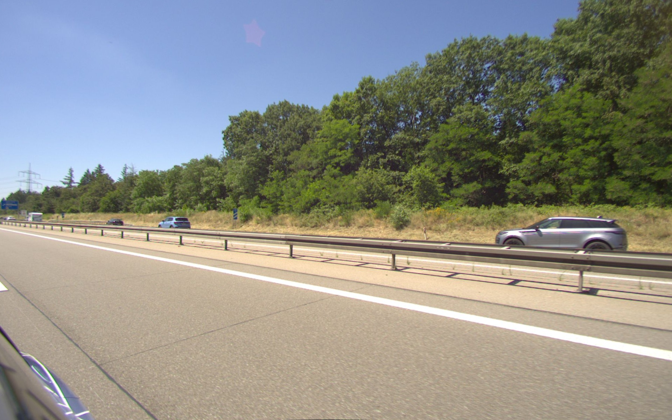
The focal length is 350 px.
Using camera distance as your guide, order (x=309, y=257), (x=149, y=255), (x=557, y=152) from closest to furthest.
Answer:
(x=309, y=257) < (x=149, y=255) < (x=557, y=152)

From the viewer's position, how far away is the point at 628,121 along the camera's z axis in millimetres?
26991

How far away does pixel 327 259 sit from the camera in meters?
11.1

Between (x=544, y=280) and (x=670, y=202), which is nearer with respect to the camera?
(x=544, y=280)

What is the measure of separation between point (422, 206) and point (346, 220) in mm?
7922

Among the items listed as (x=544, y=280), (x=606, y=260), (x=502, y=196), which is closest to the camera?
(x=606, y=260)

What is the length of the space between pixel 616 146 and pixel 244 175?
50.9 m

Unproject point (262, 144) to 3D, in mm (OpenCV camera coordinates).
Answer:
(-12410, -11359, 63619)

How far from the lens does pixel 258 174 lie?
203 feet

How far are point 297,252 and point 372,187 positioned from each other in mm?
24937

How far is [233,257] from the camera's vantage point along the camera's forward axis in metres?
12.0

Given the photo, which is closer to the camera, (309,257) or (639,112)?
(309,257)

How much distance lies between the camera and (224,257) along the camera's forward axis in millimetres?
11523

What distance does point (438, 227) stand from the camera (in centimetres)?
2973

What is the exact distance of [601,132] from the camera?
29.3m

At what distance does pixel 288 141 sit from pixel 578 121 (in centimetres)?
3985

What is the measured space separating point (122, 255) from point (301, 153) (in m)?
42.8

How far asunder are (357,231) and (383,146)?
22246 mm

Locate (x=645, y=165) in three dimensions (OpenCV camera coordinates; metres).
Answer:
(24.58, -3.31, 27.24)

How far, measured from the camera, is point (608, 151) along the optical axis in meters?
29.0

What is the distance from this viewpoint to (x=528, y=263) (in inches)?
261

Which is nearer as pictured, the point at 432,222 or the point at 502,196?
the point at 432,222

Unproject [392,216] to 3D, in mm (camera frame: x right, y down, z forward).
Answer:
(5644, 653, 31983)
